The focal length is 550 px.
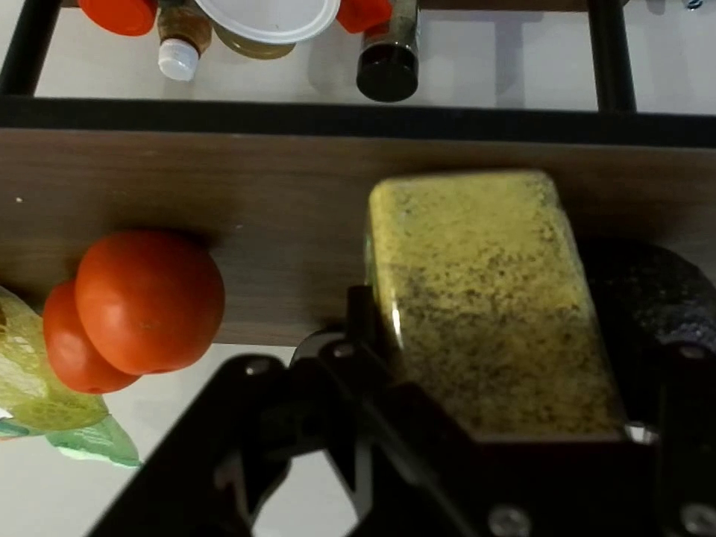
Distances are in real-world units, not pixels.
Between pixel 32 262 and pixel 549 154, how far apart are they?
0.256 metres

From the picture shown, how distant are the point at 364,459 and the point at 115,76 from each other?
68.8 centimetres

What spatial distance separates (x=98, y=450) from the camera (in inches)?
15.74

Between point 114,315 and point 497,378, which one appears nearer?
point 497,378

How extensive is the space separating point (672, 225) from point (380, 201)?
11.2cm

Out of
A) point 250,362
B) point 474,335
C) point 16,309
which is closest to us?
point 250,362

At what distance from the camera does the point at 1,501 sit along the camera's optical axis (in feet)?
1.752

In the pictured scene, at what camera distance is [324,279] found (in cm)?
27.9

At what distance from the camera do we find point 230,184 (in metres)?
0.189

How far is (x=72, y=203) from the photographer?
214 millimetres

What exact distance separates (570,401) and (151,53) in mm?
687

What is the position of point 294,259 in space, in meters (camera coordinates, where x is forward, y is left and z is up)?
(0.254, 0.029, 0.004)

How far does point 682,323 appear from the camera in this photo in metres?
0.176

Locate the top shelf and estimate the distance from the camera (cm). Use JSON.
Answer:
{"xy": [293, 194], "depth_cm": 19.3}

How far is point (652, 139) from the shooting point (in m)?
0.150

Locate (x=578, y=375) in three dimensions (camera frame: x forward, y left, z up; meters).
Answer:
(0.133, -0.054, -0.026)

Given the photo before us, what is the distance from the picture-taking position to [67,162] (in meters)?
0.183

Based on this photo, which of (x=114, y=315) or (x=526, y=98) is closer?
(x=114, y=315)
